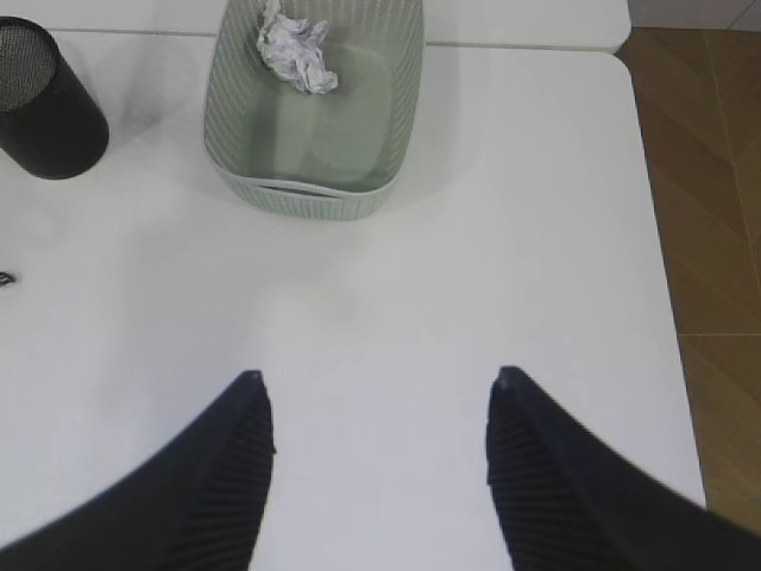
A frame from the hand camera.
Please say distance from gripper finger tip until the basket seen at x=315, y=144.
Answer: 0.427 meters
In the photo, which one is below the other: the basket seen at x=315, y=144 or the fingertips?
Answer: the fingertips
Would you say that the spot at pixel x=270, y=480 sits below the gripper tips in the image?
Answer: yes
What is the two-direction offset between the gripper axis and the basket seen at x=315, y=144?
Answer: 0.047 meters left, 0.047 meters down
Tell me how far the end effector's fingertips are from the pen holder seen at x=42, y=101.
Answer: 0.396 meters
